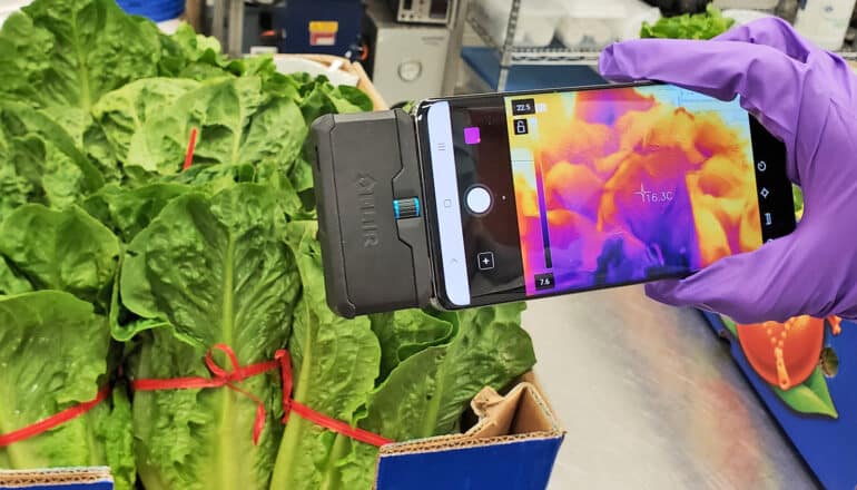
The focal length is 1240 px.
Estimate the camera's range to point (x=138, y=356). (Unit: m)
The z-distance from the camera to point (x=138, y=356) is 0.517 metres.
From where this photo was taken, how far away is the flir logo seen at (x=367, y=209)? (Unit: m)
Along the camera's viewing axis, the flir logo seen at (x=367, y=209) is 0.431 metres out.
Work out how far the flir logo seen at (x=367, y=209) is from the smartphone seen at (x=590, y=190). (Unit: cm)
The segment joining the flir logo seen at (x=367, y=209) and the smartphone seen at (x=590, y=190) has a length of 8.6 centimetres.
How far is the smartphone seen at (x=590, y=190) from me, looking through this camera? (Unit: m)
The estimated depth of the smartphone seen at (x=590, y=190) from the camera is 0.459 metres.
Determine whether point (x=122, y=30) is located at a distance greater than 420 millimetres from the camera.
Yes
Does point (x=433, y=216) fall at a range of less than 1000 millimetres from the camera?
Yes
